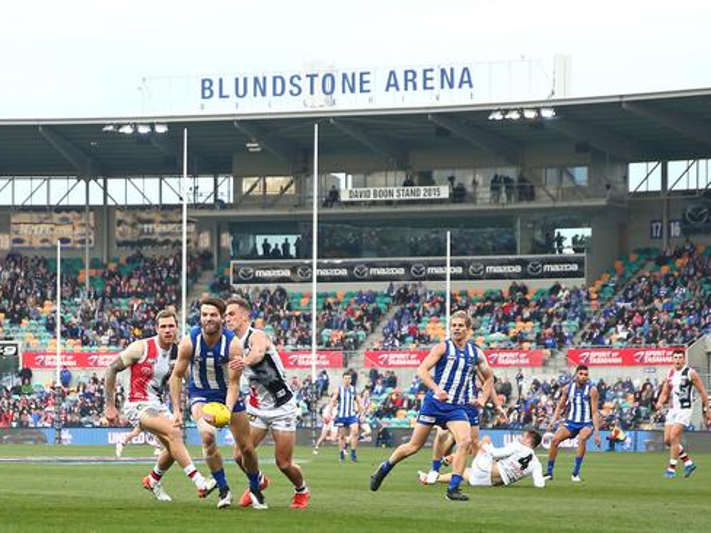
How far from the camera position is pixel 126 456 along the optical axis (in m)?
42.7

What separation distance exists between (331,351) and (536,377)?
8.98 meters

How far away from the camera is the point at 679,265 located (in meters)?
70.5

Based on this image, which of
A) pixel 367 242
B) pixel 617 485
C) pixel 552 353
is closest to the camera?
pixel 617 485

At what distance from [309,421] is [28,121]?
2159 centimetres

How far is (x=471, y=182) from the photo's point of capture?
244 feet

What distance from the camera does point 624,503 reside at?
853 inches

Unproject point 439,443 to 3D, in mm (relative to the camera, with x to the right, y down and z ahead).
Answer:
(1406, 2972, 27491)

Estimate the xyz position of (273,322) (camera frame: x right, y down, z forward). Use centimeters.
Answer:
(-361, 246, 7169)

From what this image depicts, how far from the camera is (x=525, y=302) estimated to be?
7012 cm

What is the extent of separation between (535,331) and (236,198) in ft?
59.9

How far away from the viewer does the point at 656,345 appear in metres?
62.7

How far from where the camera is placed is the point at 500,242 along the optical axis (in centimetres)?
7348

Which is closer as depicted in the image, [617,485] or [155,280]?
[617,485]

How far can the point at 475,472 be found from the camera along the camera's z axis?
26.4m

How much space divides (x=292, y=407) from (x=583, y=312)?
5061cm

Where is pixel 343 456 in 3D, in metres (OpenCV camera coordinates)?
(-0.33, 5.01, 43.10)

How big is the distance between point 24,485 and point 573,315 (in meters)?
45.3

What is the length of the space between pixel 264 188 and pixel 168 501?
191 ft

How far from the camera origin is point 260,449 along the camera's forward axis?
52538mm

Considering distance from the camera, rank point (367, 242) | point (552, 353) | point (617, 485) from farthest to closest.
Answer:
point (367, 242), point (552, 353), point (617, 485)

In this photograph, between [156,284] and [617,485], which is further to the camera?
[156,284]
